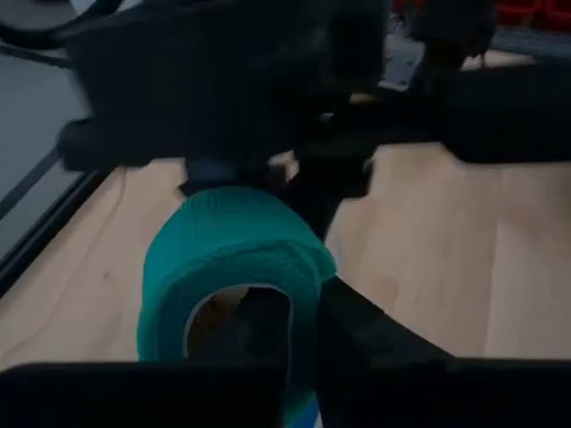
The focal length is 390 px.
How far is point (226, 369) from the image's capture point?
35mm

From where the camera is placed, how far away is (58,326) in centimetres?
37.5

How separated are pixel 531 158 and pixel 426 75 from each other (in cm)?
49.3

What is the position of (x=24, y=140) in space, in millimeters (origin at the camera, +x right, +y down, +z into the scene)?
(-1167, -328, 1634)

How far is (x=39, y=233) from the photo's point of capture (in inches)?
16.68

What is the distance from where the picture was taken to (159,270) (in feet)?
0.289

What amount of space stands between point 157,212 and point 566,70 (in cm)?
42.3

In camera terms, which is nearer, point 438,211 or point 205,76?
point 205,76

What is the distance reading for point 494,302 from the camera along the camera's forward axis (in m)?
0.397

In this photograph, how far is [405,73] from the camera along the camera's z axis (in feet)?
1.926

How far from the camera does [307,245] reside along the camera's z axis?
0.294 feet

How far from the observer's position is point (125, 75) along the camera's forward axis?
0.091m

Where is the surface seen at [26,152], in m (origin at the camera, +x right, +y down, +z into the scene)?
(-1.126, -0.267, 1.592)

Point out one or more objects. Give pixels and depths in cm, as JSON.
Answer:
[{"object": "coil", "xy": [233, 257], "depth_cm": 8.5}]

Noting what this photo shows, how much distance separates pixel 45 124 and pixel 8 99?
0.334 metres

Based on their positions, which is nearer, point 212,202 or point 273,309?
point 273,309

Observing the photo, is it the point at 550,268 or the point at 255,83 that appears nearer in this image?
the point at 255,83
